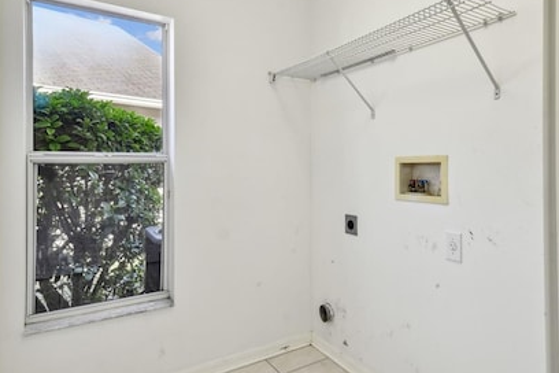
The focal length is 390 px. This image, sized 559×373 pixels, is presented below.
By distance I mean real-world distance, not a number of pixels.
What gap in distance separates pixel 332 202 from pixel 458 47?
4.06 feet

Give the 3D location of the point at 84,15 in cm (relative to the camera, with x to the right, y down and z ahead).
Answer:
(-103, -91, 215)

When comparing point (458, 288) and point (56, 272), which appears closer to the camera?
point (458, 288)

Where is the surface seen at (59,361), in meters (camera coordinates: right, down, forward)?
(-1.06, 0.85, 2.10)

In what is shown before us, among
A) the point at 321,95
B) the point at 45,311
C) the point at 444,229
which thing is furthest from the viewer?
the point at 321,95

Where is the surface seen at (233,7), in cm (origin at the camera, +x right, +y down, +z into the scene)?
(-28, -112, 241)

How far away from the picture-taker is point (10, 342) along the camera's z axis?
6.57 feet

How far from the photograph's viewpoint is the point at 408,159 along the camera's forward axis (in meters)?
1.91

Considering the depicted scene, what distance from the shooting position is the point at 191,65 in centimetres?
231

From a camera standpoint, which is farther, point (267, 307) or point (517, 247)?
point (267, 307)

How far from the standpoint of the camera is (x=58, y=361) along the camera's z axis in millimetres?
2098

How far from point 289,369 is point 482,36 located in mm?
2139

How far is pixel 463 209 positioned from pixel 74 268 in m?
1.96

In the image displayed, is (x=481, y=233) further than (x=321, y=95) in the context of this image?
No

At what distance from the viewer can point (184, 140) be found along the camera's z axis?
2.31 metres

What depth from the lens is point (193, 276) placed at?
2.39 m

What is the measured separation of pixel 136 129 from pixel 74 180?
0.41 metres

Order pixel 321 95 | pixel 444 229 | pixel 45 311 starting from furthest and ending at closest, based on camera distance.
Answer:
pixel 321 95 → pixel 45 311 → pixel 444 229

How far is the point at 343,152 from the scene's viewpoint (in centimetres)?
240

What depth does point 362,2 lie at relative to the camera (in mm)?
2185

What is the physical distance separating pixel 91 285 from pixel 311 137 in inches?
61.7

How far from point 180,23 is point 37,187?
114 centimetres

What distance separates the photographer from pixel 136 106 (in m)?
2.28
